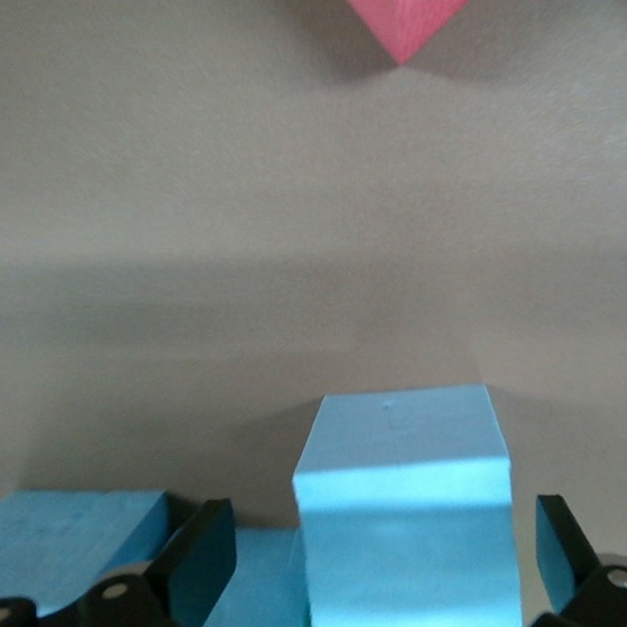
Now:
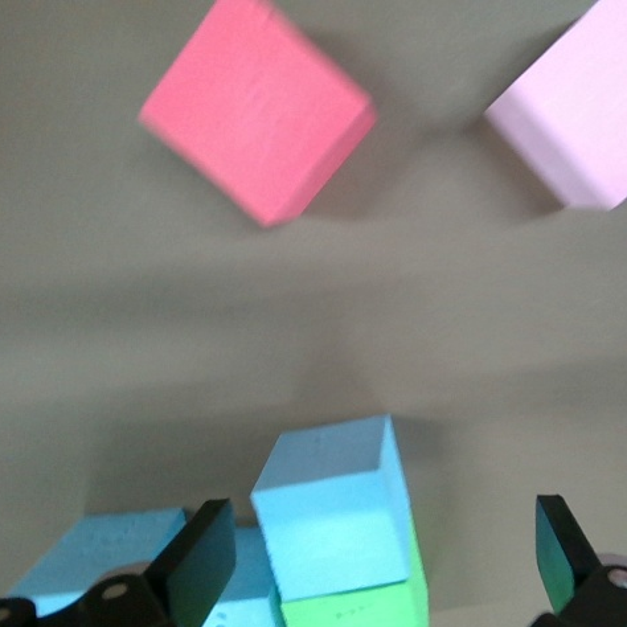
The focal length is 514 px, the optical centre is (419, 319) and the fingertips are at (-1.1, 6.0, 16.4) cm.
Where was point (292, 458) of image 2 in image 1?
[349, 431]
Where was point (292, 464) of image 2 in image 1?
[349, 440]
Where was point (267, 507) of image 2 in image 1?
[313, 494]
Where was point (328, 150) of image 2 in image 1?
out of view
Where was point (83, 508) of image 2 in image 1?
[17, 482]
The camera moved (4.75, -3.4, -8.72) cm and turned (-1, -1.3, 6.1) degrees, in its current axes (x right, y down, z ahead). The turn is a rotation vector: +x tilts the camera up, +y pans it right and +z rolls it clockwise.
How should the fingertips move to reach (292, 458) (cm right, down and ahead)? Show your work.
Match in image 1: (349, 431)
Lens distortion: small
Corrected for the turn = (349, 431) rotated by (1, 1.3, -6.1) degrees = (373, 428)
Parallax in x = 373 - 292 = 81 px
Pixels from centre = 373 - 419 = -46 px
Depth = (focal length * move right - pixels from centre * move ahead) / parallax = (514 * 4.75 - (-46) * (-8.72)) / 81 = (2441.5 - 401.12) / 81 = 2040.38 / 81 = 25.2 cm
Right of the camera = (x - centre x) * depth / focal length = (292 - 419) * 25.2 / 514 = -6.2 cm
Down from the camera = (y - centre y) * depth / focal length = (458 - 319) * 25.2 / 514 = 6.8 cm
Offset = (right, down, depth) - fingertips = (-6.2, 6.8, 25.2) - (-1.1, 6.0, 16.4) = (-5.1, 0.8, 8.8) cm
If I closed now, would that point be between the fingertips? no
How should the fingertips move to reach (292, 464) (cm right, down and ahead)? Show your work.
Match in image 1: (349, 440)
Lens distortion: small
Corrected for the turn = (349, 440) rotated by (1, 1.3, -6.1) degrees = (374, 436)
Parallax in x = 374 - 292 = 82 px
Pixels from centre = 374 - 419 = -45 px
Depth = (focal length * move right - pixels from centre * move ahead) / parallax = (514 * 4.75 - (-45) * (-8.72)) / 82 = (2441.5 - 392.4) / 82 = 2049.1 / 82 = 25.0 cm
Right of the camera = (x - centre x) * depth / focal length = (292 - 419) * 25.0 / 514 = -6.2 cm
Down from the camera = (y - centre y) * depth / focal length = (464 - 319) * 25.0 / 514 = 7.1 cm
Offset = (right, down, depth) - fingertips = (-6.2, 7.1, 25.0) - (-1.1, 6.0, 16.4) = (-5.1, 1.1, 8.6) cm
If I closed now, would that point be between the fingertips? no
